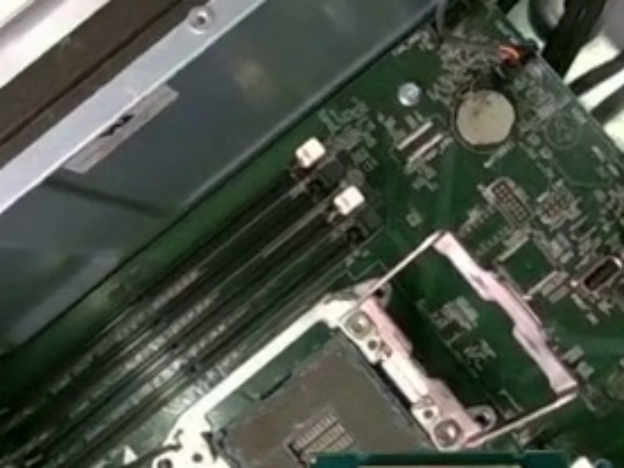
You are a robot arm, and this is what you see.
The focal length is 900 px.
* **camera range to the point at (390,256) (centimeters):** 31.0
* **distance from the point at (390,256) to the point at (579,304) (centimeters):** 6.7
* **the point at (21,412) distance from lens (centimeters):** 31.7
* **the point at (209,435) depth from viewpoint (centimeters):** 31.1
* **the point at (315,66) camera range (centimeters):** 27.8
* **the point at (494,93) depth value (centimeters):** 30.2
* **measured distance the point at (21,412) to the point at (315,66) (centimeters):** 15.7
